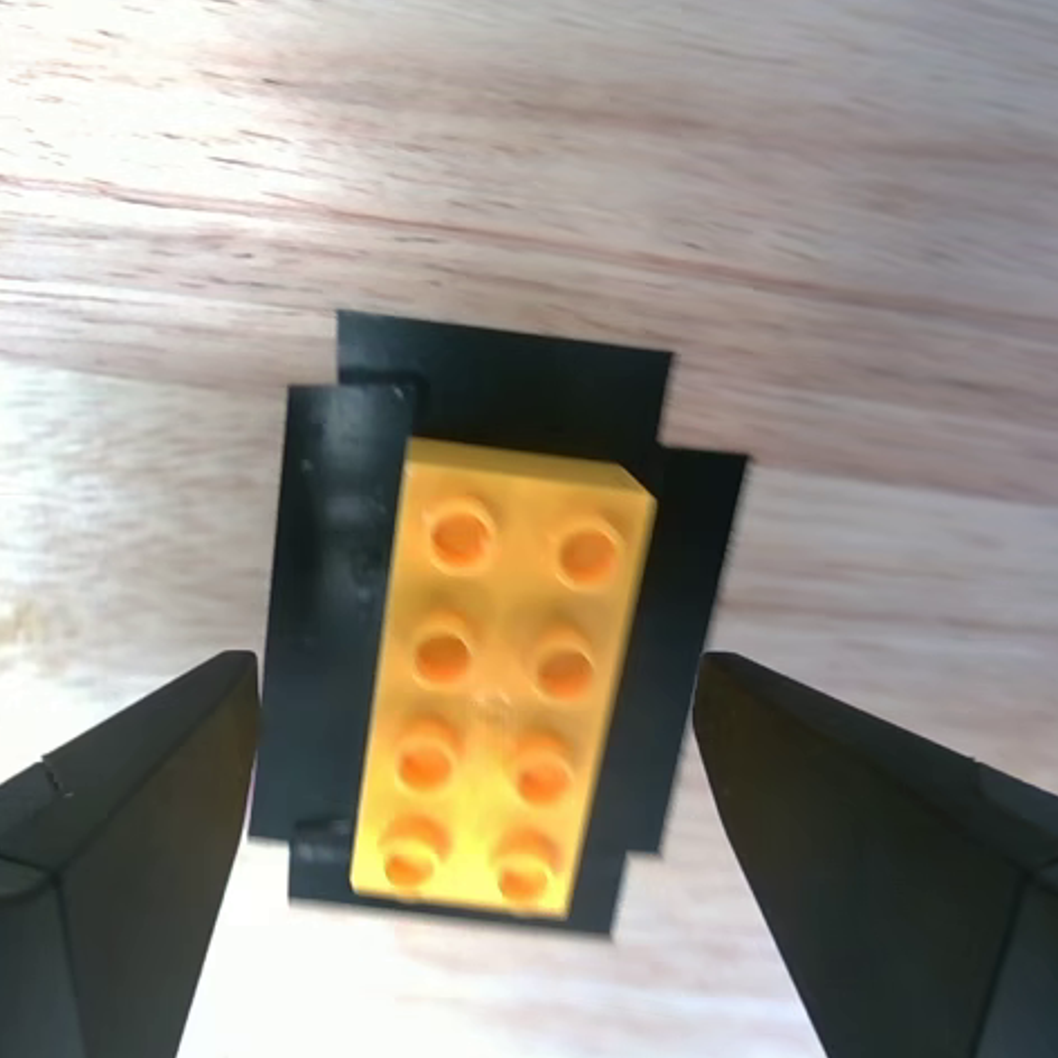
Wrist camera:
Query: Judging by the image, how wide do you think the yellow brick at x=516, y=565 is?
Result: ~0.032 m.
